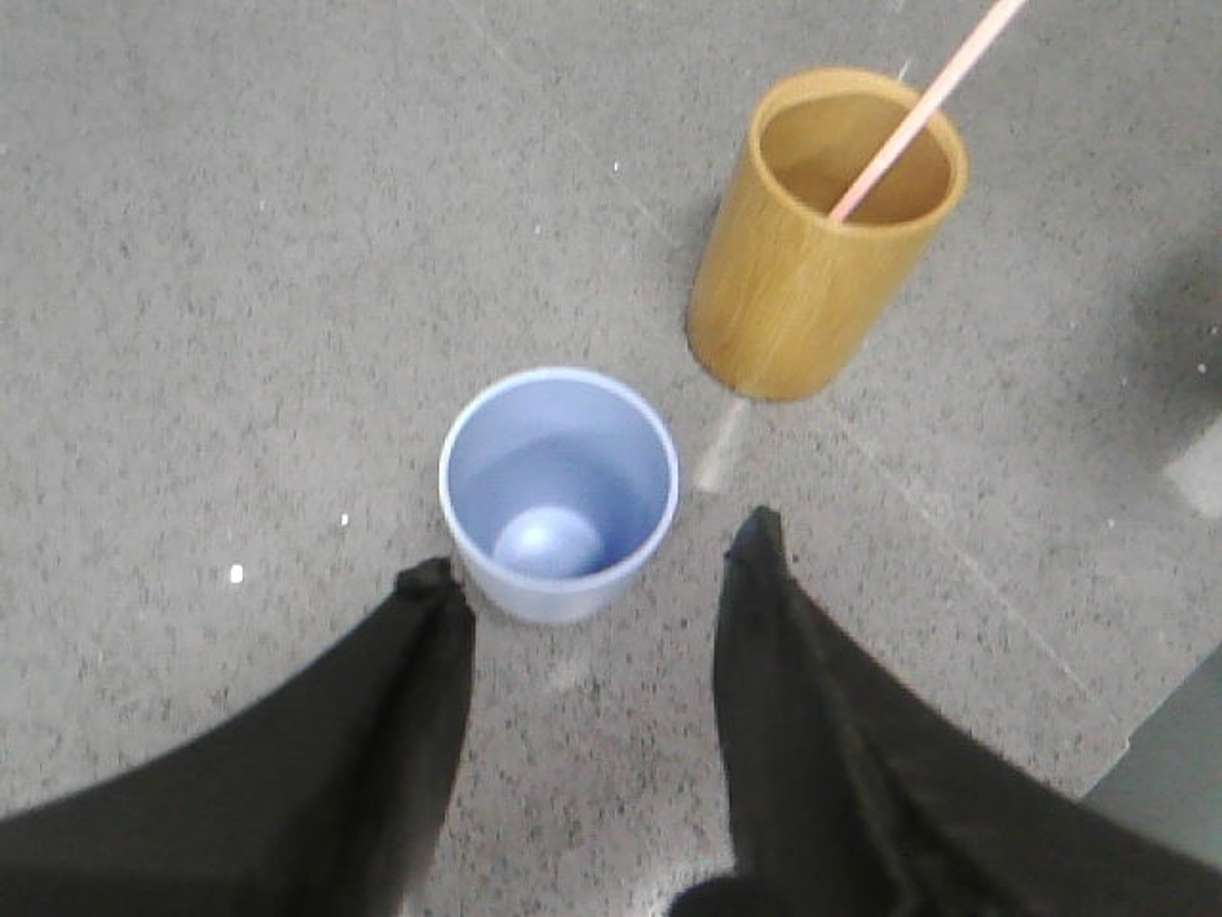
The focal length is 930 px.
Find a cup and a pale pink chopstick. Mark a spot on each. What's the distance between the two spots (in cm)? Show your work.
Cup: at (795, 285), depth ≈ 35.8 cm
Pale pink chopstick: at (990, 33), depth ≈ 32.6 cm
Gap in the image plane ≈ 10.2 cm
Depth gap = 35.8 − 32.6 = 3.2 cm
Distance = √(gap in the image plane² + depth gap²) = √(10.2² + 3.2²) = 10.7 cm
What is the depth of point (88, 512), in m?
0.391
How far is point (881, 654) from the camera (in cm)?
39.5
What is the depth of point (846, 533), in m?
0.417
